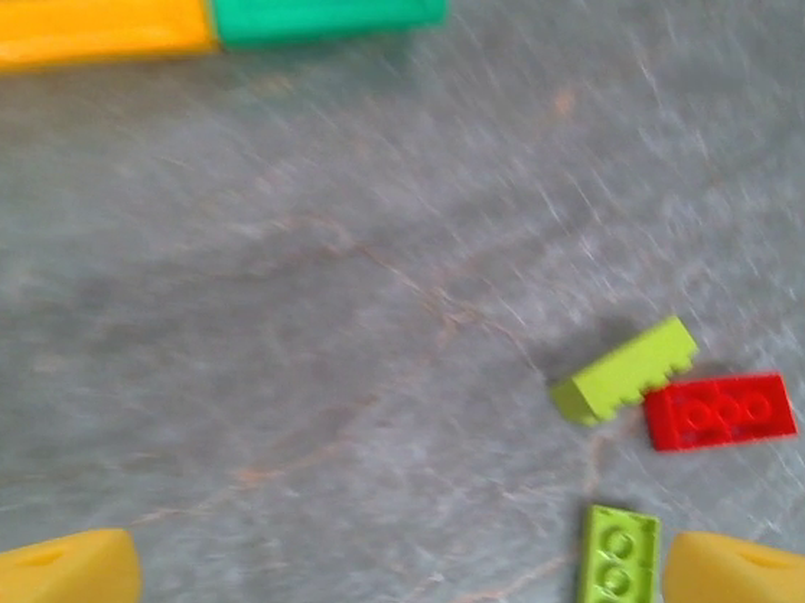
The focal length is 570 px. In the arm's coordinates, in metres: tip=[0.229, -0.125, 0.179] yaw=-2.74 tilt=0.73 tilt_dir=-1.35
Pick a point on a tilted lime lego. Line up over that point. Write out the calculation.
Tilted lime lego: pixel (625, 371)
Spot straight below the gripper: (344, 521)
Error right in the image ~ 0.126 m
Error up in the image ~ 0.066 m
Image right, in the arm's axes = (cos(yaw), sin(yaw)) = (cos(-2.74), sin(-2.74)) = (-0.920, -0.391)
Image up, in the arm's axes = (-sin(yaw), cos(yaw)) = (0.391, -0.920)
Move = error right * image right + error up * image up = 0.126 * (-0.920, -0.391) + 0.066 * (0.391, -0.920) = (-0.090, -0.110) m
New position = tip + move = (0.229, -0.125) + (-0.090, -0.110) = (0.139, -0.235) m
Distance to move = sqrt((-0.090)**2 + (-0.110)**2) = 0.142 m
Lined up already (within 0.02 m)? 0.142 >= 0.02, so no
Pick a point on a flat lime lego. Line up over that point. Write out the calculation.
Flat lime lego: pixel (616, 582)
Spot straight below the gripper: (344, 521)
Error right in the image ~ 0.124 m
Error up in the image ~ -0.028 m
Image right, in the arm's axes = (cos(yaw), sin(yaw)) = (cos(-2.74), sin(-2.74)) = (-0.920, -0.391)
Image up, in the arm's axes = (-sin(yaw), cos(yaw)) = (0.391, -0.920)
Move = error right * image right + error up * image up = 0.124 * (-0.920, -0.391) + (-0.028) * (0.391, -0.920) = (-0.125, -0.023) m
New position = tip + move = (0.229, -0.125) + (-0.125, -0.023) = (0.104, -0.148) m
Distance to move = sqrt((-0.125)**2 + (-0.023)**2) = 0.127 m
Lined up already (within 0.02 m)? 0.127 >= 0.02, so no
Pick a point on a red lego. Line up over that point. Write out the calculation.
Red lego: pixel (720, 411)
Spot straight below the gripper: (344, 521)
Error right in the image ~ 0.181 m
Error up in the image ~ 0.050 m
Image right, in the arm's axes = (cos(yaw), sin(yaw)) = (cos(-2.74), sin(-2.74)) = (-0.920, -0.391)
Image up, in the arm's axes = (-sin(yaw), cos(yaw)) = (0.391, -0.920)
Move = error right * image right + error up * image up = 0.181 * (-0.920, -0.391) + 0.050 * (0.391, -0.920) = (-0.147, -0.117) m
New position = tip + move = (0.229, -0.125) + (-0.147, -0.117) = (0.082, -0.242) m
Distance to move = sqrt((-0.147)**2 + (-0.117)**2) = 0.188 m
Lined up already (within 0.02 m)? 0.188 >= 0.02, so no
